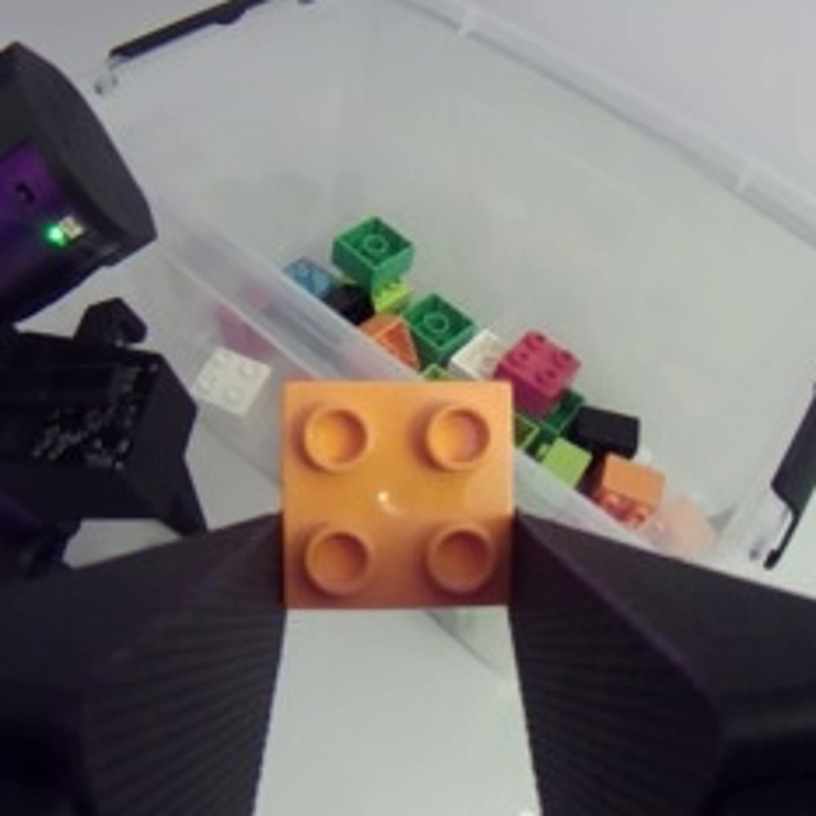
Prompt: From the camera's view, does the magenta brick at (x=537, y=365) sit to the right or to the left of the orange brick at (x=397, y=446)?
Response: Right

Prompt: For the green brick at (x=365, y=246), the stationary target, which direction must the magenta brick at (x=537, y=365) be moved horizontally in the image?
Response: Left

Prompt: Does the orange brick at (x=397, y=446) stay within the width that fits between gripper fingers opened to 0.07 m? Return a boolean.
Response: True

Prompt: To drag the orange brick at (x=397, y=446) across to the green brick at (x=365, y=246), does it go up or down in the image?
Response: Up

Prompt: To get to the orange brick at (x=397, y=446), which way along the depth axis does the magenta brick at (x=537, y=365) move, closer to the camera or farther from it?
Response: Closer

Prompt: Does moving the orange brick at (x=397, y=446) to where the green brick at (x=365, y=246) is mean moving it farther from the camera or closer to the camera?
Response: Farther

